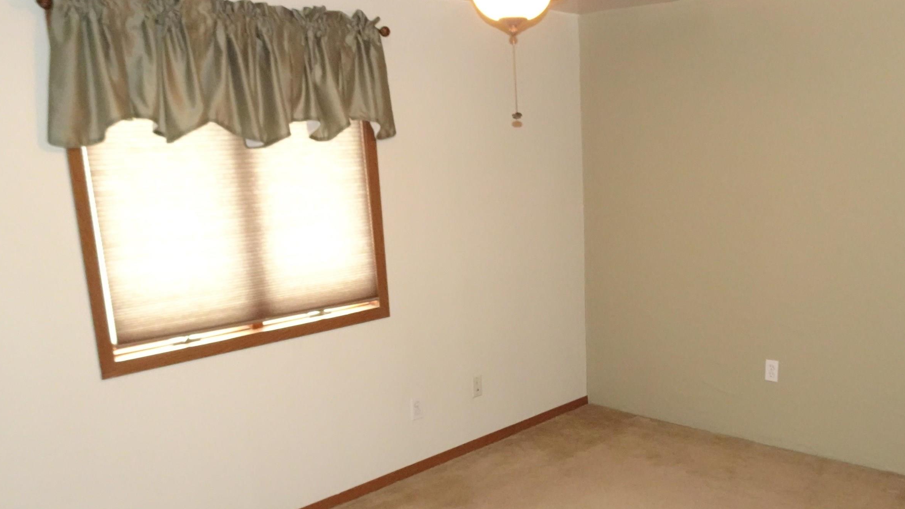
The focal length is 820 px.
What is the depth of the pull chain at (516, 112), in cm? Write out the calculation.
Endpoints: (515, 34), (517, 128)
Real size ≈ 25.8 cm
Size in pixels = √((517 − 515)² + (128 − 34)²) = 94 px
Distance = focal length × real size / size in pixels = 820 × 25.8 / 94 = 225.1 cm
